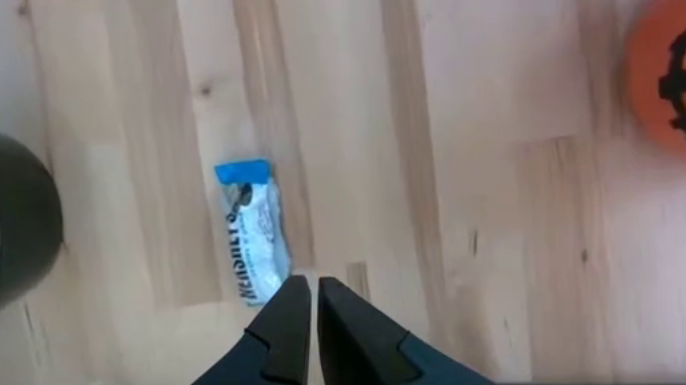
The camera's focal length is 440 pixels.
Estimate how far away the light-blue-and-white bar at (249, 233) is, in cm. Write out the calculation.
Real size ≈ 3.1 cm
Edges: (228, 237), (282, 227)
Apparent size = sqrt((282 - 228)^2 + (237 - 227)^2) = 55 px
Distance = focal length * real size / apparent size = 440 * 3.1 / 55 = 24.8 cm
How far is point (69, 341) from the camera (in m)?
0.276
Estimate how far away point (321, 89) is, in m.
0.242
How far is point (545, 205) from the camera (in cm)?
23.8
